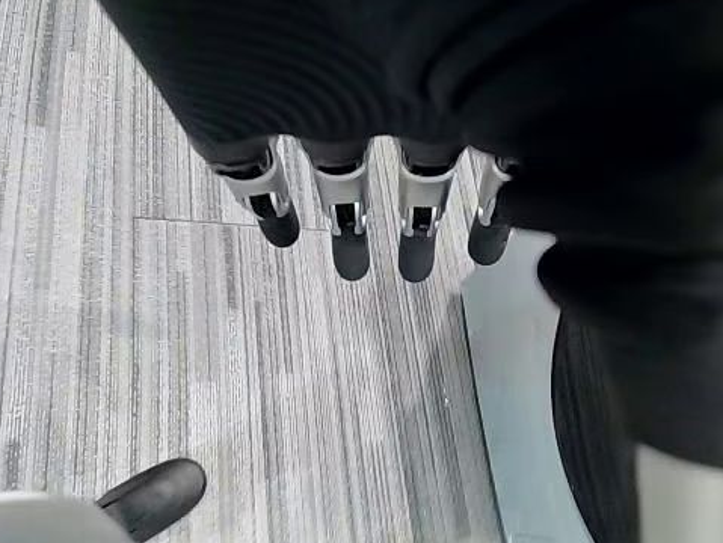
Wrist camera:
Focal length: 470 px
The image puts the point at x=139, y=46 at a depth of 7.7 centimeters.
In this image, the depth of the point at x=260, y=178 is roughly 13.1 centimeters.
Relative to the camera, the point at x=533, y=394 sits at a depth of 57.6 centimeters.
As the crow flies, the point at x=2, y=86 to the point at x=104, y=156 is 15.3 centimeters.
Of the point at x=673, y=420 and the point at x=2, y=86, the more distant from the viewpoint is the point at x=2, y=86.
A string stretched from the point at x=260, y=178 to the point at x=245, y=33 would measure 6.3 centimeters.
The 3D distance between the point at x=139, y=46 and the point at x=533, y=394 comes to 59.0 centimeters.
